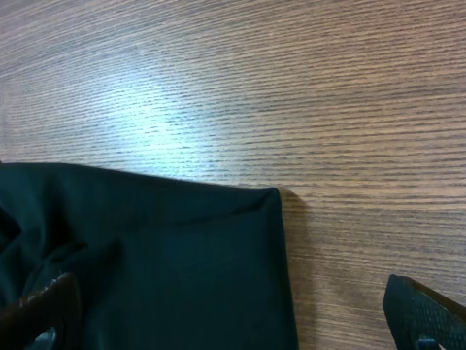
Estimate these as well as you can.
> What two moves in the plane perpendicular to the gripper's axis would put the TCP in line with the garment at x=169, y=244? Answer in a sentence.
The in-plane displacement from the gripper axis to the garment at x=169, y=244 amounts to 42 millimeters left and 44 millimeters down.
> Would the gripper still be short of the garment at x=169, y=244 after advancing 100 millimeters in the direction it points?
no
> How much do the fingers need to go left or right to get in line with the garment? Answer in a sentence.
The off-center distance of the garment from the gripper centerline is 42 millimeters left.
